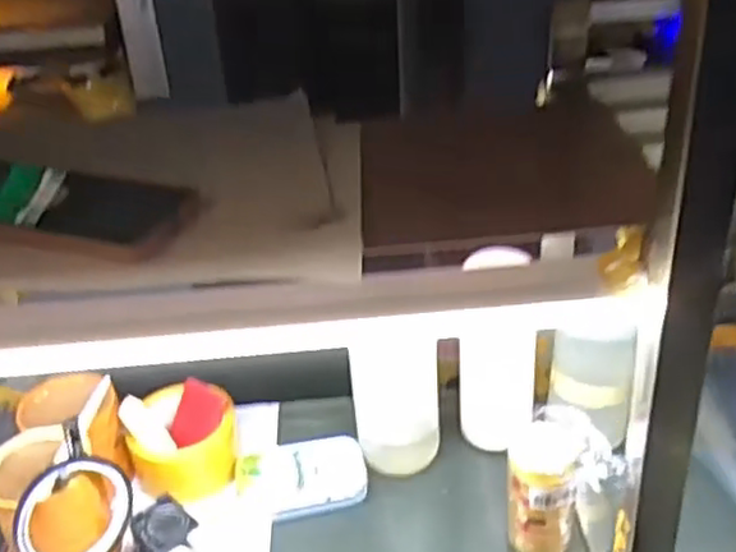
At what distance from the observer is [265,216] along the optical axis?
1.546ft

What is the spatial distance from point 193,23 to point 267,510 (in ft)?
3.390

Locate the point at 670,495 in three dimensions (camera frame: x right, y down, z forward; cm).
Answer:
(18.9, 13.7, 51.4)

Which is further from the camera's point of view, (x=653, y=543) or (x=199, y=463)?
(x=199, y=463)

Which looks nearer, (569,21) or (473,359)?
(569,21)

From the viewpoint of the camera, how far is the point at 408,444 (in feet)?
2.410

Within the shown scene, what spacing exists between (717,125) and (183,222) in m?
0.284

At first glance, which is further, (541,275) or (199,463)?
(199,463)

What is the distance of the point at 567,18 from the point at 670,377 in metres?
0.334

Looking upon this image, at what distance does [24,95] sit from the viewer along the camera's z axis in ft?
6.314

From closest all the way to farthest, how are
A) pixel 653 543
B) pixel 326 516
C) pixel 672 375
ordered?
pixel 672 375 → pixel 653 543 → pixel 326 516

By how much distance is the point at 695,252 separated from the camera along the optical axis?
417 mm

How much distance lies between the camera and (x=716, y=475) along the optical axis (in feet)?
2.290

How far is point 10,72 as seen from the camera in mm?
1887

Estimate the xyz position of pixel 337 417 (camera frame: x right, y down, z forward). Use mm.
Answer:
(-30, 142, 820)

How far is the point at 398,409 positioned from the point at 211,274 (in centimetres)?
32.4

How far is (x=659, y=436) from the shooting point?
1.599 ft

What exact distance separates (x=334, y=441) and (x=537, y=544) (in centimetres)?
19.8

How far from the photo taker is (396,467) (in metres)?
0.738

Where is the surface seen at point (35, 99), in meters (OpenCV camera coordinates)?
(-0.792, -0.421, 1.935)

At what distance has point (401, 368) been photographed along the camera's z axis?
70.4 cm

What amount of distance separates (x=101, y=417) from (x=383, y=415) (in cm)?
24.4

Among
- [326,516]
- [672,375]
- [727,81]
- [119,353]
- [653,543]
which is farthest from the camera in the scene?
[326,516]
